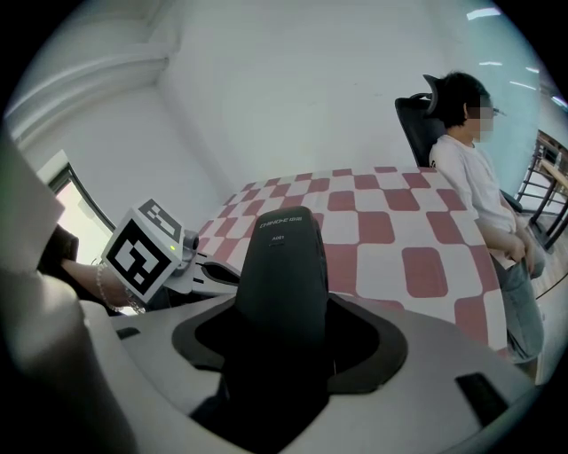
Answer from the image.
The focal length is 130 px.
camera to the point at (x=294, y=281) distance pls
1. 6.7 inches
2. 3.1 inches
2
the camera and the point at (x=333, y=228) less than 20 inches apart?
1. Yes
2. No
1
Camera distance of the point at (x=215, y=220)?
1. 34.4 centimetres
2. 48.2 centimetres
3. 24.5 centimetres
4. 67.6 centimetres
2
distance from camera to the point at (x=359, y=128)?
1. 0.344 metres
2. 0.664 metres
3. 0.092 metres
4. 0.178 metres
2
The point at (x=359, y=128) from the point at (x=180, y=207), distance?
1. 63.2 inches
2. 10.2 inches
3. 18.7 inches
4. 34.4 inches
1
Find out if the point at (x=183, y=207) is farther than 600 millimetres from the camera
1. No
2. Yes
2
